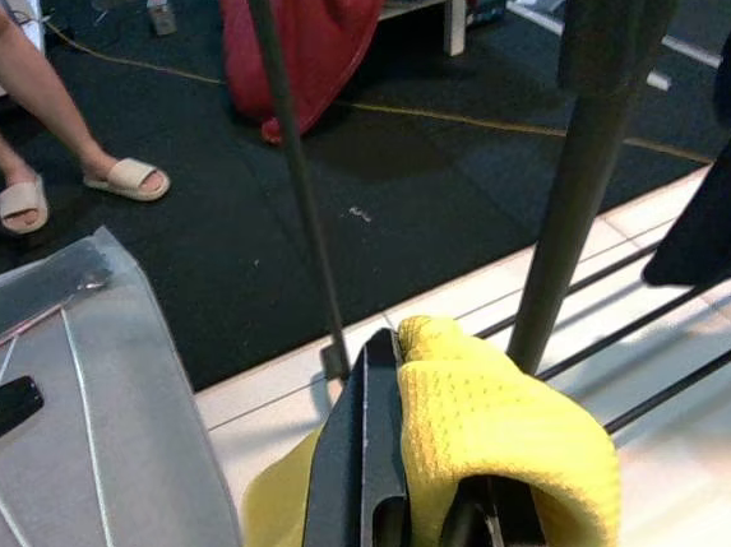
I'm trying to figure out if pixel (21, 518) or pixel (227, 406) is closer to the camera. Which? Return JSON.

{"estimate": "pixel (21, 518)"}

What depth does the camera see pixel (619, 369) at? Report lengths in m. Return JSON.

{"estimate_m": 0.912}

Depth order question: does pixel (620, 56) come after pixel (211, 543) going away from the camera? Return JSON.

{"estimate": false}

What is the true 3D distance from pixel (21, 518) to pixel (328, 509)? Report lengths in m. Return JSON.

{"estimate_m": 0.530}

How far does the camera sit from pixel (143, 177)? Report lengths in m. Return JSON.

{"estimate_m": 1.258}

